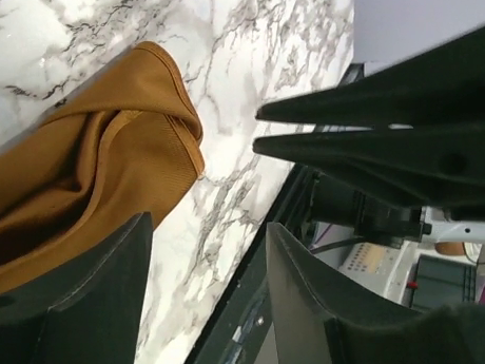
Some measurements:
Measured only along the gripper's pointing direction, how far away from the fingertips is the cloth at [116, 155]? Round it. Along the tool axis, the cloth at [116, 155] sits beyond the tool tip by 0.05 m.
Left or right of the claw is the cloth at [116, 155]? To center on the cloth at [116, 155], the arm must translate left.
